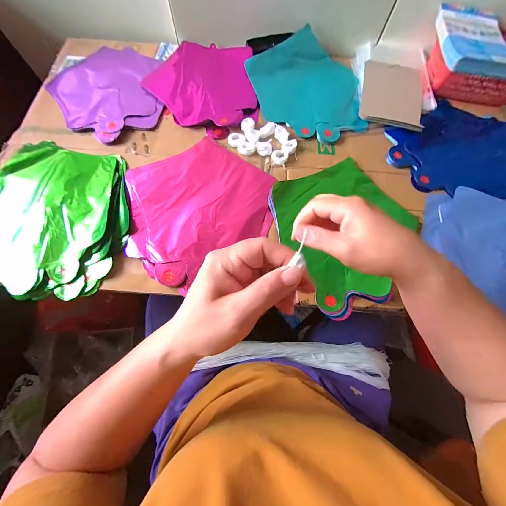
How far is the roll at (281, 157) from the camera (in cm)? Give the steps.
Edge pixels: (270, 157), (288, 157)
True size ≈ 3.3 cm
Size in the image = 288 - 270 = 18 px
Focal length ≈ 240 px
Distance = focal length * true size / size in the image = 240 * 3.3 / 18 = 44.0 cm
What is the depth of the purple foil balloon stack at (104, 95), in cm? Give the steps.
Edge pixels: (57, 103), (163, 103)
True size ≈ 22.0 cm
Size in the image = 163 - 57 = 106 px
Distance = focal length * true size / size in the image = 240 * 22.0 / 106 = 49.8 cm
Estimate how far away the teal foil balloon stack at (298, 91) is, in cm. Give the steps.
Edge pixels: (280, 43), (336, 141)
True size ≈ 23.0 cm
Size in the image = sqrt((336 - 280)^2 + (141 - 43)^2) = 113 px
Distance = focal length * true size / size in the image = 240 * 23.0 / 113 = 48.8 cm
